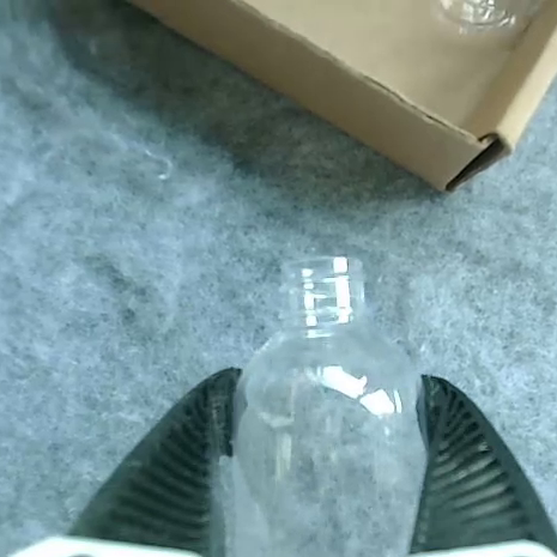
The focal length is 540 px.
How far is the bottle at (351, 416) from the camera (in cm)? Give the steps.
Actual size ~ 4.0 cm
Opposite edges: (235, 416), (417, 416)
Apparent size = 417 - 235 = 182 px
Distance from the camera = focal length * actual size / apparent size = 540 * 4.0 / 182 = 11.9 cm
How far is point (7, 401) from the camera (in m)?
0.14
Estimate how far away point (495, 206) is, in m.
0.17
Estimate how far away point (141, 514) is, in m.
0.08
